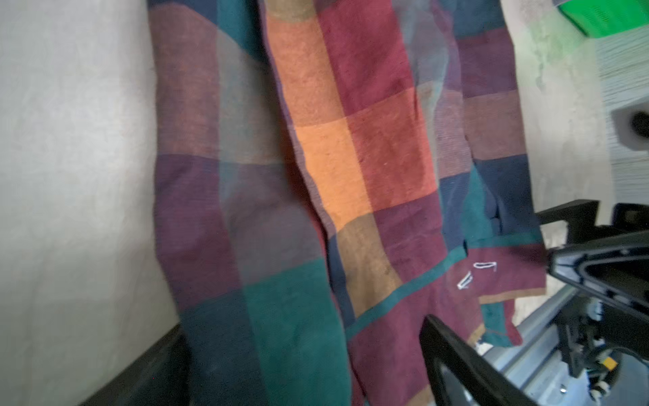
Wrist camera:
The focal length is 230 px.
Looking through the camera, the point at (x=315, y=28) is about 0.116 m away.
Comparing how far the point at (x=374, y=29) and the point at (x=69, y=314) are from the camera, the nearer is the point at (x=69, y=314).
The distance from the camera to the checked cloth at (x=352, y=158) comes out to 0.120 m.
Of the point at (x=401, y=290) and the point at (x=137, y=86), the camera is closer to the point at (x=137, y=86).
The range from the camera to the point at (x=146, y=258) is 0.091 m.
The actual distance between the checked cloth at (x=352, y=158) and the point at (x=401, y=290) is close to 0.071 m.
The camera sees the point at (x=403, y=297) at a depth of 0.120 m.
